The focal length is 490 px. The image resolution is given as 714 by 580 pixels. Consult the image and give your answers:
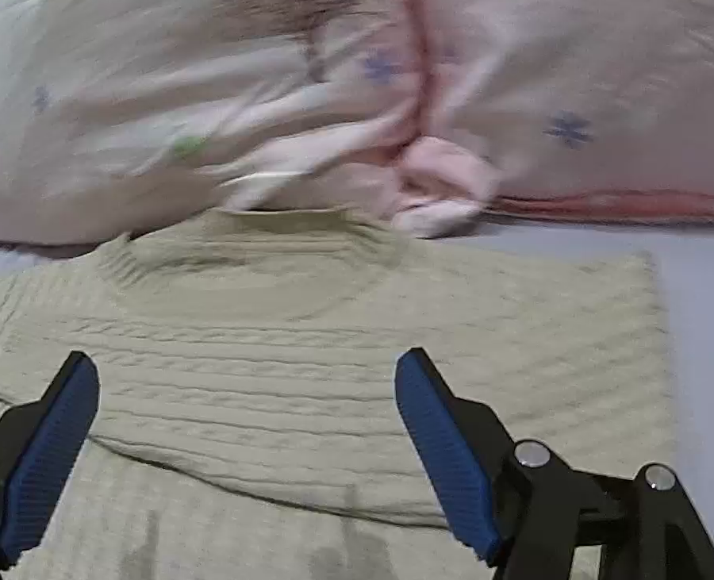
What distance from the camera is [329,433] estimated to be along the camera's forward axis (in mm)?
222

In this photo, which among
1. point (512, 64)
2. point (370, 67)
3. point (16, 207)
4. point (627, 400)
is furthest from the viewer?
point (16, 207)

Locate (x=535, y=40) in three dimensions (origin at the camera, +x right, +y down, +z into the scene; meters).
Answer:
(0.100, -0.123, 0.218)

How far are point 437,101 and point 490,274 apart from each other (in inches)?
4.32

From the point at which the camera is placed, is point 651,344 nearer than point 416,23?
Yes

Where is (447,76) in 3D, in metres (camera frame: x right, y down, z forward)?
(0.059, -0.126, 0.273)

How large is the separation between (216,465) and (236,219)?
15.5 cm

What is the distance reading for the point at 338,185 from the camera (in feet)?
0.94

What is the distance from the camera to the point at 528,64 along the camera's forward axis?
8.97 inches

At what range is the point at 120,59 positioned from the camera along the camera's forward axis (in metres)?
0.24

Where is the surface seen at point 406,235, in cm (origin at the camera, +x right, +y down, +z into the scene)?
(3.0, -3.2, 29.0)

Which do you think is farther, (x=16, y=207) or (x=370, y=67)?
(x=16, y=207)

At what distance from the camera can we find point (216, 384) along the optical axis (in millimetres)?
249

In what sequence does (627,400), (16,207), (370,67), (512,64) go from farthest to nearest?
1. (16,207)
2. (370,67)
3. (512,64)
4. (627,400)

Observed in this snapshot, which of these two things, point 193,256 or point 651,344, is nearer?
point 651,344

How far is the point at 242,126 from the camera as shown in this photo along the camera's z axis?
0.27 m

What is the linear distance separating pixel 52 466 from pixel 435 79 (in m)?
0.29

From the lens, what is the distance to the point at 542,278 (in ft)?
0.84

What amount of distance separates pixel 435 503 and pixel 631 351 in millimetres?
119

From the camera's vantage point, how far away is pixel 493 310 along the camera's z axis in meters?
0.25

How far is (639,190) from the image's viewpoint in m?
0.27

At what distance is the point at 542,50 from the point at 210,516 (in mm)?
278
